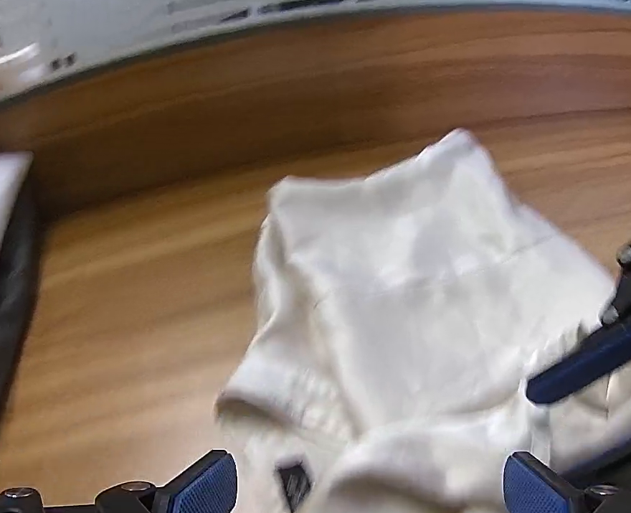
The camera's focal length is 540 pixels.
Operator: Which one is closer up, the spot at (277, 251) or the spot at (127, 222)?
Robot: the spot at (277, 251)
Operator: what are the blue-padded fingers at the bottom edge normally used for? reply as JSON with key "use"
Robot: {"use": "gripping and picking up objects"}
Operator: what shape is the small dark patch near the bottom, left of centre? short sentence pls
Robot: It's roughly a four-sided, slightly tilted rectangle.
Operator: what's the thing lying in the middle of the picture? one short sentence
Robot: It's a crumpled piece of white fabric, likely a garment.
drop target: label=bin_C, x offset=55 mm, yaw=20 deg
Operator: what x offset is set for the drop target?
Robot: 55 mm
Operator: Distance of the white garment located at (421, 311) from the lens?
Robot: 34.1 cm
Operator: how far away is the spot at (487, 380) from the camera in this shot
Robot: 28.9 cm
